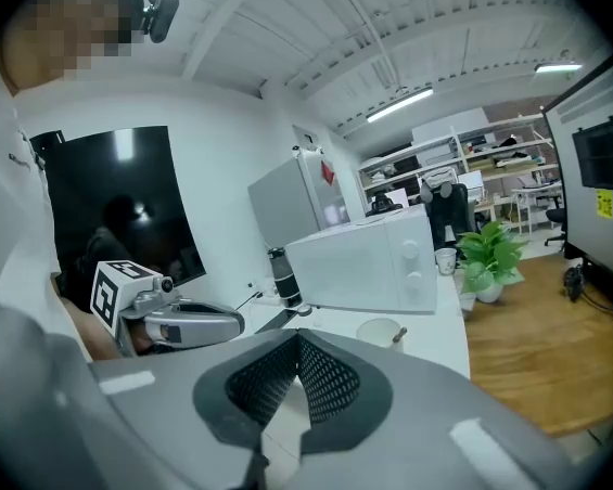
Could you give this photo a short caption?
Gripper's view of a bright white workspace

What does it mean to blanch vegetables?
Boil them briefly, then cool them in ice water.

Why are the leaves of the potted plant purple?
They aren't purple; they're green.

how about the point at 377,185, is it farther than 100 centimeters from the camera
yes

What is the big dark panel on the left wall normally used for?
It looks like a TV screen, which is normally used for watching videos or showing information.

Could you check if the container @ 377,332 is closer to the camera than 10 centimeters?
no

